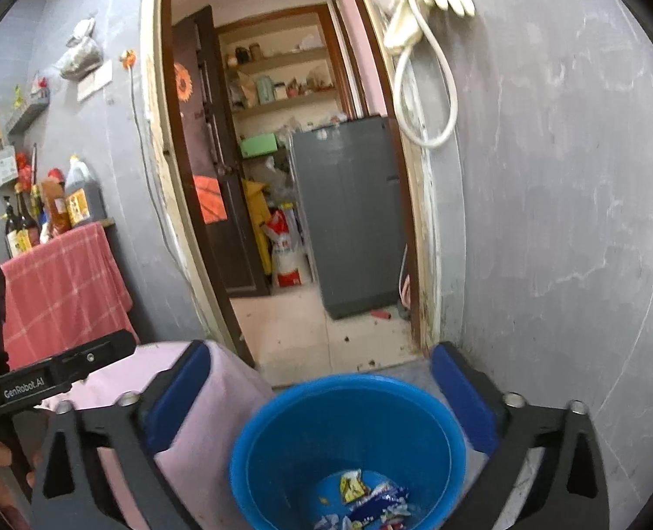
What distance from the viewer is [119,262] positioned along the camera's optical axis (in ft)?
2.27

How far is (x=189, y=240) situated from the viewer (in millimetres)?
730

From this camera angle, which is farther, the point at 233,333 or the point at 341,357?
the point at 341,357

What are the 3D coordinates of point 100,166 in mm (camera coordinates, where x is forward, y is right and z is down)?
(580, -717, -318)

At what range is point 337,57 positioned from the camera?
150.2cm

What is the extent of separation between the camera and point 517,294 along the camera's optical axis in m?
0.52

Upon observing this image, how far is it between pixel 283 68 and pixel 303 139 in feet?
4.05

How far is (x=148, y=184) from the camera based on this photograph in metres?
0.63

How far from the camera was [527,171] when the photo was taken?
397 millimetres

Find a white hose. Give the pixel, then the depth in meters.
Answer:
(429, 92), 0.587 meters

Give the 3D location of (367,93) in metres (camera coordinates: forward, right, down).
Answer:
(1.423, 0.267, -1.073)

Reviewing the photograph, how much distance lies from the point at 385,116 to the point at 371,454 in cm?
113.0

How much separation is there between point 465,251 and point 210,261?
817 millimetres

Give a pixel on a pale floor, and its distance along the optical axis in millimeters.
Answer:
(285, 327), 1296 millimeters

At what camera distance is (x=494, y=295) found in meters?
0.62

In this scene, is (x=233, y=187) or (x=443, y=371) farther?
(x=233, y=187)

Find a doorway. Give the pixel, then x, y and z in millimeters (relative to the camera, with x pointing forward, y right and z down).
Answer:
[285, 192], at (1661, -262, -463)

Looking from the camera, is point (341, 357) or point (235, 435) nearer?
point (235, 435)

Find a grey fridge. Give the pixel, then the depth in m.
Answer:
[351,210], 1.078 m

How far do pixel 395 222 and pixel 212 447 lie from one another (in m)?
1.05

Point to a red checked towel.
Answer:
[62,288]

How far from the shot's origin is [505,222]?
0.52 metres

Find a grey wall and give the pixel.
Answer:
[560, 218]
